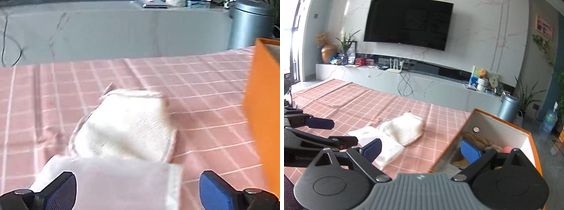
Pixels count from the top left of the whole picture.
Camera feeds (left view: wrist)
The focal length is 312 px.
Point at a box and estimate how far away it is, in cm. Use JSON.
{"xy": [274, 117], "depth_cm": 33.8}
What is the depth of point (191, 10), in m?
1.644
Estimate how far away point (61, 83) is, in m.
0.530
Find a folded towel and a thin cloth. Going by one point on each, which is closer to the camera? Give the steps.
Folded towel: at (126, 126), depth ≈ 39.3 cm
Thin cloth: at (124, 192), depth ≈ 30.7 cm
Depths: 30.7 < 39.3
Closer to the camera: thin cloth
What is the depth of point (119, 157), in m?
0.348
